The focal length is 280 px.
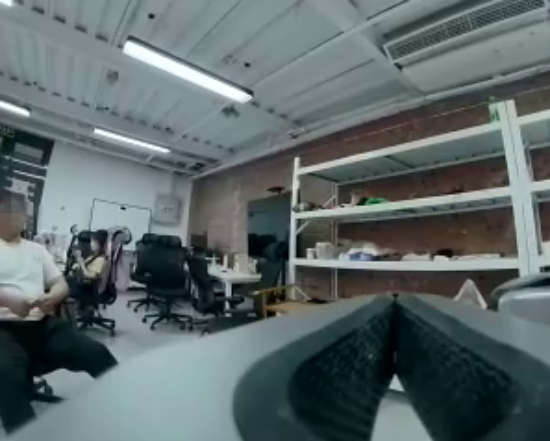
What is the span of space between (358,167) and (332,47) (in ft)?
3.782

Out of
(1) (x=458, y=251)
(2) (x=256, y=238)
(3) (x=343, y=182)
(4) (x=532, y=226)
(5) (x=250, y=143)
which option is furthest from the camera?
(5) (x=250, y=143)

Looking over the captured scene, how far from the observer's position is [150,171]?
611.2cm

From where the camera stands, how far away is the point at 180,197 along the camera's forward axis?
6.508 metres

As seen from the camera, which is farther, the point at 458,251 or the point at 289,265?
the point at 289,265

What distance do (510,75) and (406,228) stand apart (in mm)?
1711

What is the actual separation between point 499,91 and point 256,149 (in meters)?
3.763

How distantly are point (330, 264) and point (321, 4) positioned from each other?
78.23 inches

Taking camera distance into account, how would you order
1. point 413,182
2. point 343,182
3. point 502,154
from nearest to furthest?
point 502,154
point 413,182
point 343,182

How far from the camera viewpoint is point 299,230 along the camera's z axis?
9.124ft

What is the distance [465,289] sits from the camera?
1501 mm

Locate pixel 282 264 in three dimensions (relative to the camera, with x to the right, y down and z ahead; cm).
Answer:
(6.1, 39.7, 267.8)

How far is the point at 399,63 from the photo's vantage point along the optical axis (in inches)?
77.34

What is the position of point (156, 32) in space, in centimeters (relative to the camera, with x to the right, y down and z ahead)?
(-123.5, -162.8, 235.6)

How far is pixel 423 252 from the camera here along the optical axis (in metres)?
2.261

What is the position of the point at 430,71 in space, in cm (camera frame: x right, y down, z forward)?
(120.1, -121.8, 180.4)

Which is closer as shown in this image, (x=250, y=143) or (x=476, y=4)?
(x=476, y=4)

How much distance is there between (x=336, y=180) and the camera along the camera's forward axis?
9.962ft

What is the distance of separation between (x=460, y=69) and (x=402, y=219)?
1483 mm

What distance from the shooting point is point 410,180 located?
2.392 m

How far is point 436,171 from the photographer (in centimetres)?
216.9

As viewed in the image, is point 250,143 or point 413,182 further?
point 250,143

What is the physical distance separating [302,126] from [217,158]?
2.311 meters
